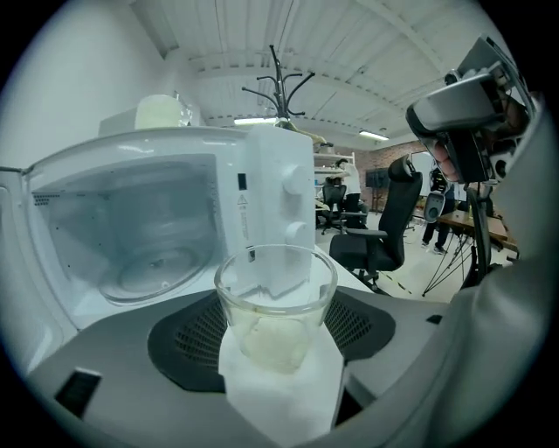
What distance is the surface at [206, 124] from the camera at?
1. 5.3 ft 2. 8.7 ft
Answer: 2
What is the distance between the camera and the surface at [392, 199]?
1. 2.7 ft 2. 5.6 ft
Answer: 1
i need the depth for the surface at [295, 121]
1. 10.0 ft 2. 5.4 ft 3. 18.6 ft 4. 34.5 ft
Answer: 1
Camera distance of the surface at [311, 150]?
1. 0.9 ft 2. 0.6 ft
Answer: 2
Estimate the real-world distance between the surface at [206, 124] and the surface at [169, 160].
1. 12.7 ft 2. 6.6 ft
Answer: 1
Work out how far the surface at [169, 160] is from the camera's viewpoint.
1. 0.2 ft 2. 0.4 ft
Answer: 2
For this image, determine the depth of the surface at [266, 116].
1. 7.7 ft 2. 59.4 ft 3. 30.1 ft 4. 15.2 ft
Answer: 1
